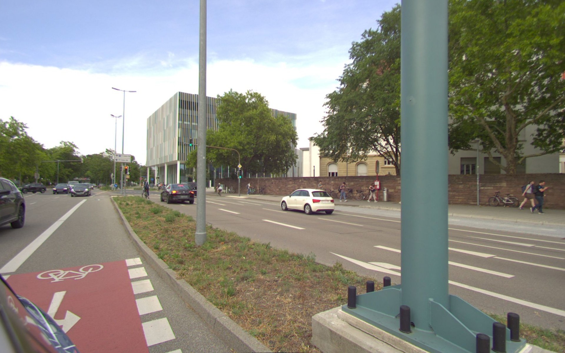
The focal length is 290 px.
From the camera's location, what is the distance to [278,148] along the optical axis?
142 feet

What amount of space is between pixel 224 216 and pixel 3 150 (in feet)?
182

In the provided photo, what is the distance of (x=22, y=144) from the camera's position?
51.8m

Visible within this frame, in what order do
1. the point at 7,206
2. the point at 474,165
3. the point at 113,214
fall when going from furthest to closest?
the point at 474,165 > the point at 113,214 > the point at 7,206

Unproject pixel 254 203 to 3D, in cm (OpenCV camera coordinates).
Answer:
(-202, 239, 2552)

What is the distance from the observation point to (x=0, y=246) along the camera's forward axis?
22.2 ft

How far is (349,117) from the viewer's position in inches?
871

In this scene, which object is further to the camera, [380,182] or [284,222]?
[380,182]

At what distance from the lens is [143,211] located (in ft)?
44.6

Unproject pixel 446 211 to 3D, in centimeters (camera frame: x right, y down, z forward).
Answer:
(999, 206, 1740)

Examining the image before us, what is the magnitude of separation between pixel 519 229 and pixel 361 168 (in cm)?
3530

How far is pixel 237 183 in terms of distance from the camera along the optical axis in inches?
1781

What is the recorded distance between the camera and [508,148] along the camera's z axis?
23.9 metres

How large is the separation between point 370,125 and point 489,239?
14.1 m

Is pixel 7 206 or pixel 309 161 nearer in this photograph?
pixel 7 206

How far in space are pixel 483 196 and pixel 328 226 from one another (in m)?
15.7

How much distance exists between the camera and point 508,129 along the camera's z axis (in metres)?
24.5

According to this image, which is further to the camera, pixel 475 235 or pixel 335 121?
pixel 335 121

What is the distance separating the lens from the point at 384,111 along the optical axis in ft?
72.4

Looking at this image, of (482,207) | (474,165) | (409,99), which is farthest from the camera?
(474,165)

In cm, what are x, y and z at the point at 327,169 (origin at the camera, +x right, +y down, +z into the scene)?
(817, -92, 4844)

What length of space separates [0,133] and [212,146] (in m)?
43.5

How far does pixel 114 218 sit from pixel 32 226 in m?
2.57
